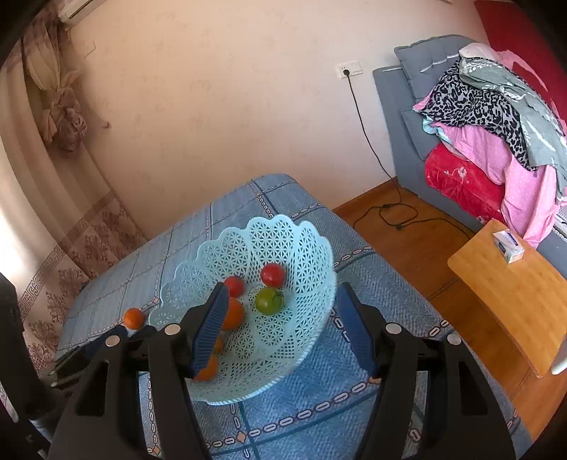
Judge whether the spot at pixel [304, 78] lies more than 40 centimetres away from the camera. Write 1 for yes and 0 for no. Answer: 1
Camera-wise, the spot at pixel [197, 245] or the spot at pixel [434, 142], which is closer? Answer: The spot at pixel [197, 245].
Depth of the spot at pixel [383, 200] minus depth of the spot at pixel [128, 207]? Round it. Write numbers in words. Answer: Thirty-eight centimetres.
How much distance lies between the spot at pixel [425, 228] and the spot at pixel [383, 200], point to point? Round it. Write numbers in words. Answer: Forty-one centimetres.
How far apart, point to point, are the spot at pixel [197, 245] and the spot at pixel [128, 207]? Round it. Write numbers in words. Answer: One hundred centimetres.
